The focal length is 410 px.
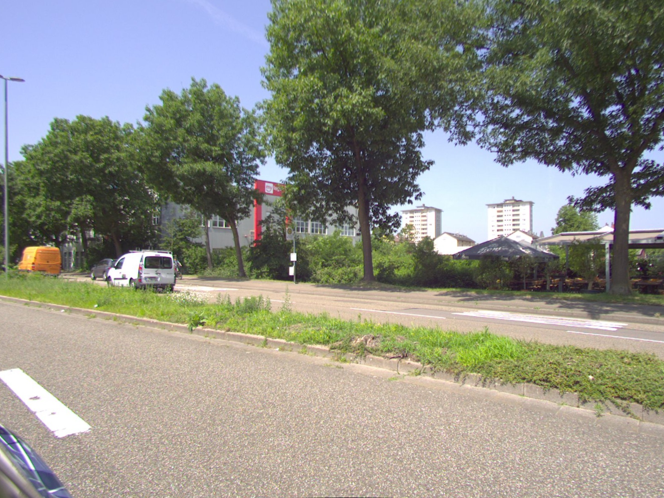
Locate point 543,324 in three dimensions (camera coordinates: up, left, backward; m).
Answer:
(-1.73, -5.01, -9.56)

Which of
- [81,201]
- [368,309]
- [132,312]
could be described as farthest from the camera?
[81,201]

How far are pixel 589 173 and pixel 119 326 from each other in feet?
54.3

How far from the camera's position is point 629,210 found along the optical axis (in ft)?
46.2

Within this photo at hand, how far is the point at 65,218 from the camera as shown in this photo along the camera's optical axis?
137 ft

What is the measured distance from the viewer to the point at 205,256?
159 ft

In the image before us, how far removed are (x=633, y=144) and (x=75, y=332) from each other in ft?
52.6

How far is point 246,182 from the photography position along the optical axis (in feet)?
98.6

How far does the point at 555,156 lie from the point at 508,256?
253 inches

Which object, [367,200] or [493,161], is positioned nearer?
[493,161]

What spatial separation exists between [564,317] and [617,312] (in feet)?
4.55

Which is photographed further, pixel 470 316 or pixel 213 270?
pixel 213 270

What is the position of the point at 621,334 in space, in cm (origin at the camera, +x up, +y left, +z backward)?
(-169, -593, -820)

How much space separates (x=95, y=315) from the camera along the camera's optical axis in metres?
10.4

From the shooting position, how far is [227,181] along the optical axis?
28.4 meters

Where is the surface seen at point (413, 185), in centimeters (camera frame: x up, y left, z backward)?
(333, -440, -2217)

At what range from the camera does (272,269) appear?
1546 inches

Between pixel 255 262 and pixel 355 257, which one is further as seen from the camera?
pixel 355 257

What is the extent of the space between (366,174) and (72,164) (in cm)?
3257

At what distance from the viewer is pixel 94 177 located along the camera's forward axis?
43.2m

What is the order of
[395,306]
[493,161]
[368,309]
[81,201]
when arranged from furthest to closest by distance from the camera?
[81,201], [493,161], [395,306], [368,309]

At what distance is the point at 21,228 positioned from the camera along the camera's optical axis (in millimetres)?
62380

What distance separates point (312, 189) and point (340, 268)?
53.8ft
